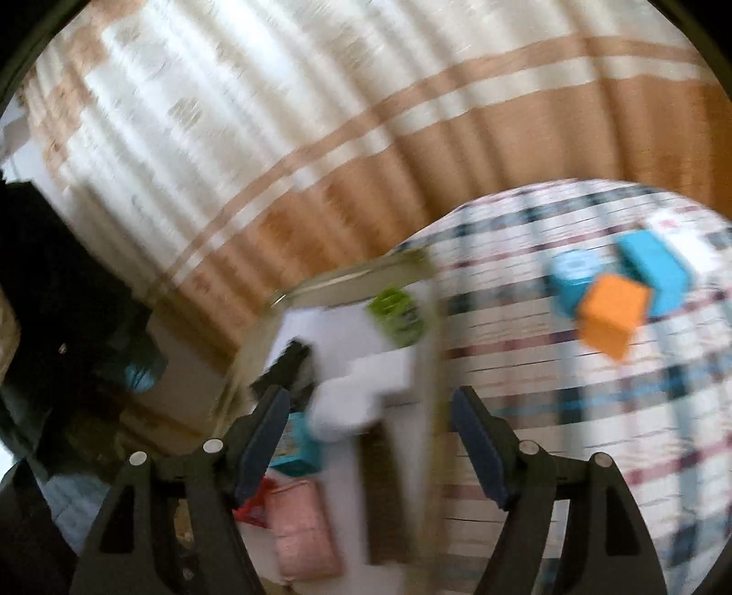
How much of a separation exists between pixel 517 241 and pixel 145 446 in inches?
45.70

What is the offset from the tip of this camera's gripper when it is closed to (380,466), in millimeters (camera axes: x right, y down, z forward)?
(6, 55, 24)

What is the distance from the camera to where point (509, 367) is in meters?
0.177

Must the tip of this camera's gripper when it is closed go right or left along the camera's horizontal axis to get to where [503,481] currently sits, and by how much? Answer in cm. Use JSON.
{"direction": "right", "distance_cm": 3.5}

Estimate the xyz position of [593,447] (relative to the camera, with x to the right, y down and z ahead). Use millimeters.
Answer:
(128, 76, 109)

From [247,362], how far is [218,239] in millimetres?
473

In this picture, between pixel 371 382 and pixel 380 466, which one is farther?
pixel 371 382

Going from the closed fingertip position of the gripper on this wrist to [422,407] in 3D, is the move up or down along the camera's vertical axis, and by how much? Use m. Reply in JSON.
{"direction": "down", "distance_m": 0.027}

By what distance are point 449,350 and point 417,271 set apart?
86 millimetres

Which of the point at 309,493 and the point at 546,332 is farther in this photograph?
the point at 546,332

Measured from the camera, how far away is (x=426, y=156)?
1.182ft

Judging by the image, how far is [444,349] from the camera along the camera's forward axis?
18.3 cm

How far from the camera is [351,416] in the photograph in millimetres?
166

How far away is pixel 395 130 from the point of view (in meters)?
0.346

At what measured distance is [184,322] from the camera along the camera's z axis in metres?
0.959

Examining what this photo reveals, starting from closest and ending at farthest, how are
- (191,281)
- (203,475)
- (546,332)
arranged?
(203,475) < (546,332) < (191,281)

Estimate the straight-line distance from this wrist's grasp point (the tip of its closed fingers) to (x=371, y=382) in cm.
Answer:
6.7

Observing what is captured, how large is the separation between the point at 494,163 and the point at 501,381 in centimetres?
30.6

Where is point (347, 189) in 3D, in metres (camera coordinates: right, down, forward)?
(-0.039, -0.228, 0.474)

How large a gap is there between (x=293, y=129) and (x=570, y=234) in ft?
1.388

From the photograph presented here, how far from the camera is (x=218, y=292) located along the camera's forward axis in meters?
0.789

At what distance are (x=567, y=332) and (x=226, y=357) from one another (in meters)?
1.247

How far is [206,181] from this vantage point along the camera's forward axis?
448 millimetres

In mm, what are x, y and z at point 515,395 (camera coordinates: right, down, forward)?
(96, 53, 162)

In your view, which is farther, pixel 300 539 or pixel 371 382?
pixel 371 382

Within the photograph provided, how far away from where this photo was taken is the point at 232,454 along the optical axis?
0.069 m

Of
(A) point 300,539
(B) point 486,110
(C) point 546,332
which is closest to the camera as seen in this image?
(A) point 300,539
